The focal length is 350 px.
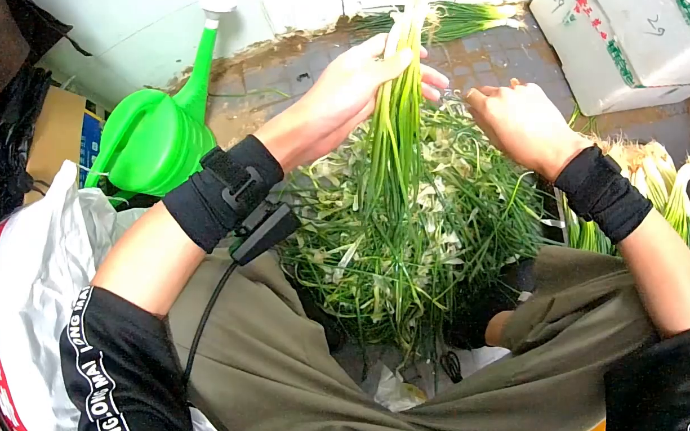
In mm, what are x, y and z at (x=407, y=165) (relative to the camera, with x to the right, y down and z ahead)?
(72, -59, 392)

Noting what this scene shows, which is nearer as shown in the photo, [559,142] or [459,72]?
[559,142]

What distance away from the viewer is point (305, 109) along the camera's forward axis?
0.271 m

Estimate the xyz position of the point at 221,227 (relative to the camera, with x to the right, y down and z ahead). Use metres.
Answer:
(-0.098, 0.009, 0.262)

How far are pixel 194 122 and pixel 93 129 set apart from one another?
27.5 cm

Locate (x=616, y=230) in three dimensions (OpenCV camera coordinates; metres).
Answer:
(0.241, 0.012, 0.238)

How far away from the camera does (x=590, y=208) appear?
0.256 metres

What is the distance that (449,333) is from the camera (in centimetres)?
73.4

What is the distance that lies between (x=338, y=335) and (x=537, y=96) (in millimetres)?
639

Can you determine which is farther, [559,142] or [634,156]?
[634,156]

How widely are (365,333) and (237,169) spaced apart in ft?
1.922

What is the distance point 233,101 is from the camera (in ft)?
2.812

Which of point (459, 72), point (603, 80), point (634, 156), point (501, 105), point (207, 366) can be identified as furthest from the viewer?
point (459, 72)

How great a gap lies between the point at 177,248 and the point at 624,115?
3.881 feet

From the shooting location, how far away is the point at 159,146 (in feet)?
1.959

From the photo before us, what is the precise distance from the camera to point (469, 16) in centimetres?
78.0

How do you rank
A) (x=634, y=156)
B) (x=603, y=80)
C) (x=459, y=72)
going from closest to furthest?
(x=634, y=156)
(x=603, y=80)
(x=459, y=72)

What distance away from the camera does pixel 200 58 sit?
2.091 feet

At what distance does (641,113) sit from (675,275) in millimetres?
991

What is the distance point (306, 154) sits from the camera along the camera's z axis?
29.4cm

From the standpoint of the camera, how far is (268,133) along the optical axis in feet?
0.880

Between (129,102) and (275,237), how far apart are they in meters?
0.572
